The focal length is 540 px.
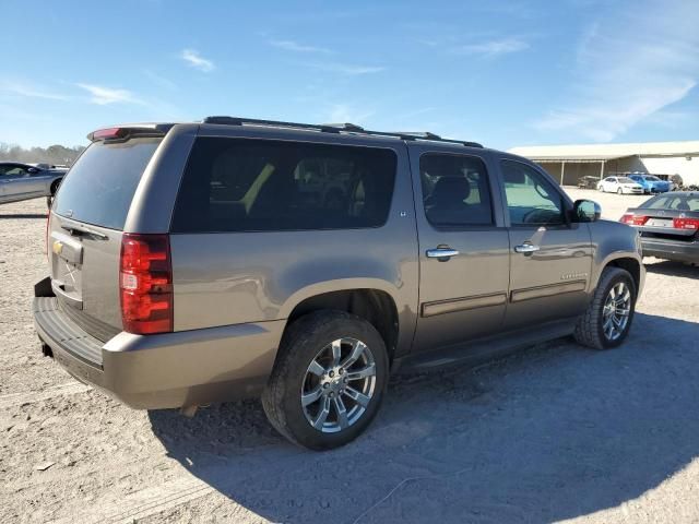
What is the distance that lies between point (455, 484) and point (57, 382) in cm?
304

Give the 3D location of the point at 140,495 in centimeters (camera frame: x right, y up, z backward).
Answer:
(-108, -121, -282)

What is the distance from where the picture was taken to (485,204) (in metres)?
4.15

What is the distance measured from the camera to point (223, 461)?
10.4 ft

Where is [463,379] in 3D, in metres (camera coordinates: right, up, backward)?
(0.94, -0.97, -4.47)

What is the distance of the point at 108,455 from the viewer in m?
3.18

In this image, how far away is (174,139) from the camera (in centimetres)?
275

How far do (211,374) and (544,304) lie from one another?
2.96 m

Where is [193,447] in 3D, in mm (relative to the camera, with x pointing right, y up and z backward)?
(-951, -1131, -3320)

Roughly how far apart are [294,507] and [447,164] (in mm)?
2506

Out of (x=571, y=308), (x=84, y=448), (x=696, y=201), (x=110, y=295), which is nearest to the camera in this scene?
(x=110, y=295)

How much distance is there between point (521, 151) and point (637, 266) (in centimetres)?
7096

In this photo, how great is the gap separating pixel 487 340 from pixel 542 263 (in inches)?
31.7

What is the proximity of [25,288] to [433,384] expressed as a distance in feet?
18.3

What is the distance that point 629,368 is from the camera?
4.84 m

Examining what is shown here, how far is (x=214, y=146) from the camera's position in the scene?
112 inches

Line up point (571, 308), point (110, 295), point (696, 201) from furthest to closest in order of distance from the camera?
point (696, 201) → point (571, 308) → point (110, 295)

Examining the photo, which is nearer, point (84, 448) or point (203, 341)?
point (203, 341)

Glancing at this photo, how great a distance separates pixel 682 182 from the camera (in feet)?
165

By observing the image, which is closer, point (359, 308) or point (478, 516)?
point (478, 516)

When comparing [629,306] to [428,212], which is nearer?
[428,212]

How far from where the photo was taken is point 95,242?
282 cm

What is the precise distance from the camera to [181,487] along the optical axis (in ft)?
9.51
